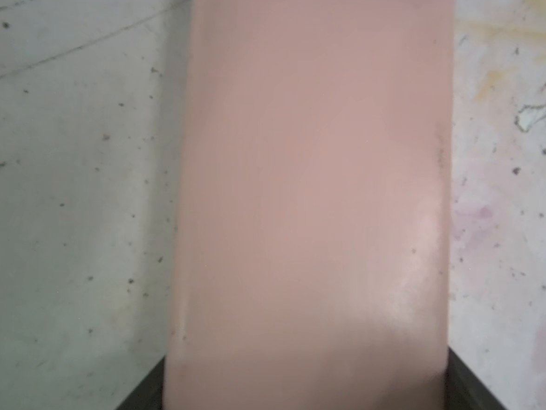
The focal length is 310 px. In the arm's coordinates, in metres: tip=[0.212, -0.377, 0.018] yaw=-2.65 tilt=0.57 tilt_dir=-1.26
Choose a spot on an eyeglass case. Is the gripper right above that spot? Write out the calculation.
Eyeglass case: at (310, 155)
Spot straight below the gripper: (304, 352)
Offset right in the picture ≈ 0.000 m
Offset up in the picture ≈ 0.057 m
Picture right, in the arm's axes = (cos(yaw), sin(yaw)) = (cos(-2.65), sin(-2.65)) = (-0.882, -0.472)
Picture up, in the arm's axes = (-sin(yaw), cos(yaw)) = (0.472, -0.882)
Move = offset right * picture right + offset up * picture up = 0.000 * (-0.882, -0.472) + 0.057 * (0.472, -0.882) = (0.027, -0.050) m
Goal = tip + move = (0.212, -0.377) + (0.027, -0.050) = (0.239, -0.427) m
Length of the move = sqrt(0.027^2 + (-0.050)^2) = 0.057 m
Lined up (within 0.02 m)? 0.057 >= 0.02, so no
